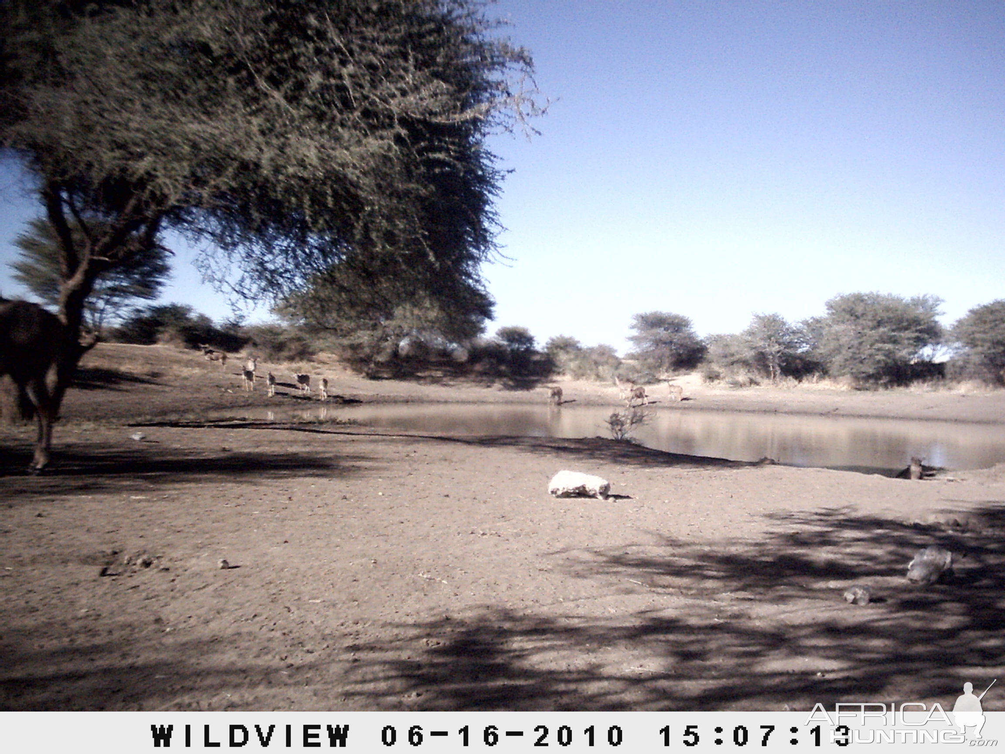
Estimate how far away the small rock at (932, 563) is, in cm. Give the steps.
Endpoints: (907, 566), (952, 566)
Actual size ≈ 33.7 cm
Size in pixels = 952 - 907 = 45 px
Focal length ≈ 650 px
Depth = focal length × actual size / size in pixels = 650 × 33.7 / 45 = 486.8 cm
